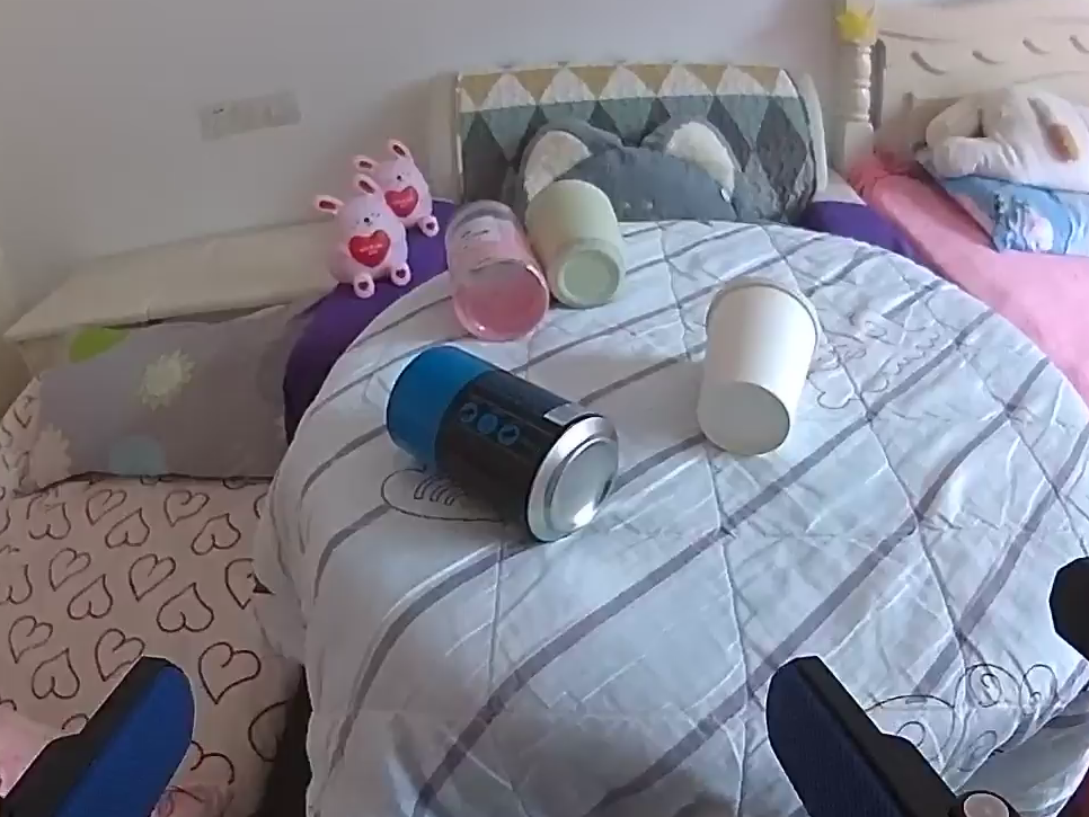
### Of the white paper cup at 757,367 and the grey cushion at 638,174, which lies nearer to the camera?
white paper cup

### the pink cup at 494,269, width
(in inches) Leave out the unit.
2.4

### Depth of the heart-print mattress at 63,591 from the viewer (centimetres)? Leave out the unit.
96.1

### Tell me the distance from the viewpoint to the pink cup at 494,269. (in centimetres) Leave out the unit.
46.9

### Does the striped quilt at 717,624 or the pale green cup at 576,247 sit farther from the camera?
pale green cup

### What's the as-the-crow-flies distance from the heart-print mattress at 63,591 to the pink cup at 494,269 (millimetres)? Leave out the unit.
897

